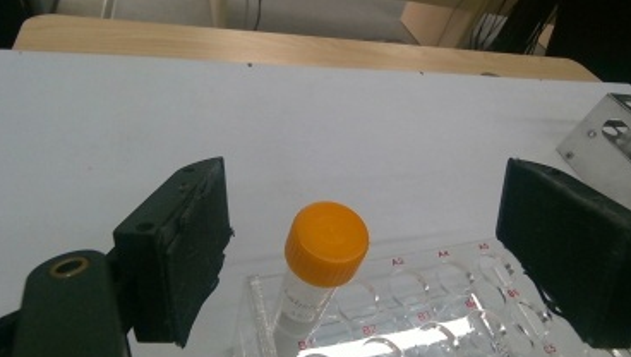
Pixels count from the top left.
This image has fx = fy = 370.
Operator: How far off is the small orange-capped vial near column 321, row 266 from whoever took this picture in millimeters? Number only.
Robot: 90
Operator: the spot at pixel column 619, row 225 vs the spot at pixel column 544, row 153, which is further away
Robot: spot at pixel column 544, row 153
Operator: Tell me the distance between the spot at pixel column 544, row 153 and the spot at pixel column 542, row 158. Use millimeters. Number only.
Robot: 11
Operator: I want to know how far the spot at pixel column 499, row 7 is from the camera. Use millimeters. Number only.
Robot: 1657
Operator: In this picture, how far from the camera is the spot at pixel column 551, row 16 in millimeters? Number only.
Robot: 1361
